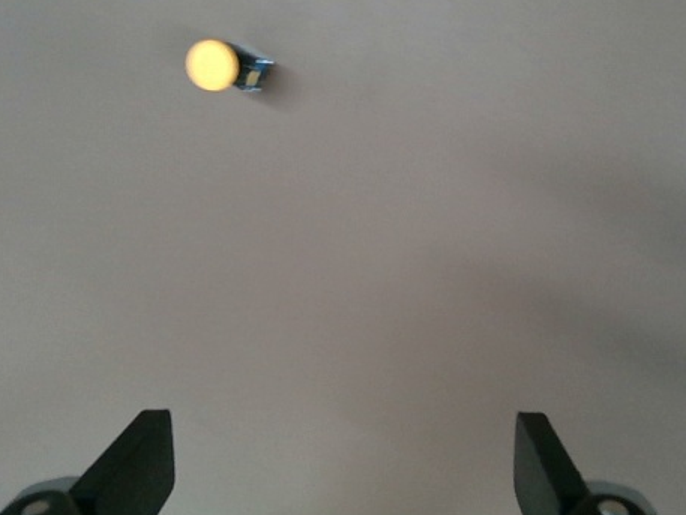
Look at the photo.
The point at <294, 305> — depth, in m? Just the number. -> 0.582
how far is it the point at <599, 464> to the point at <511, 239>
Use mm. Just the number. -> 237
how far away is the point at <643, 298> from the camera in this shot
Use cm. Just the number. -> 49.0
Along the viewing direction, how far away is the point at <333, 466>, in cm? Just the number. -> 62.7
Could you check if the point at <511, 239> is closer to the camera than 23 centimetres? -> No.
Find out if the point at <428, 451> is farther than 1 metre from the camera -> No.
